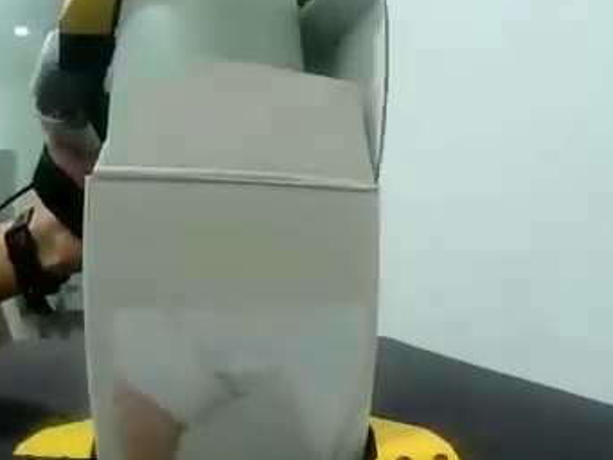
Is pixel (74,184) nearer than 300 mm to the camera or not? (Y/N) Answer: Y
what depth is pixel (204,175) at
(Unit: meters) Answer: Depth: 0.074 m.
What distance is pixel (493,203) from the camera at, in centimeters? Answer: It's about 50.6 cm away.
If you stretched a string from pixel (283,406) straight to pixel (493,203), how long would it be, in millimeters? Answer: That's roughly 519 mm.
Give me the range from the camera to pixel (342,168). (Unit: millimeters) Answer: That's 85 mm.
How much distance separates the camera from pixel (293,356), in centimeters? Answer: Close to 7.6 cm.
